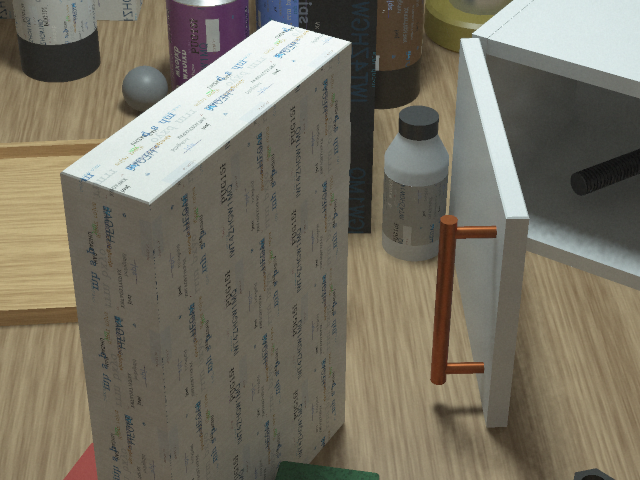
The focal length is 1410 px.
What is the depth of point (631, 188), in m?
1.160
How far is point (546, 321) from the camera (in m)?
1.037
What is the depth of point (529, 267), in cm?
109.1
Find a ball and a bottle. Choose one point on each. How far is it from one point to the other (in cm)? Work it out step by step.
Ball: pixel (144, 87), depth ≈ 125.8 cm
Bottle: pixel (414, 186), depth ≈ 105.7 cm
Difference in the image plane ≈ 24.8 cm
Depth difference = 125.8 − 105.7 = 20.1 cm
Total distance = √(difference in the image plane² + depth difference²) = √(24.8² + 20.1²) = 31.9 cm
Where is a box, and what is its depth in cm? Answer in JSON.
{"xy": [219, 266], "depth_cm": 72.7}
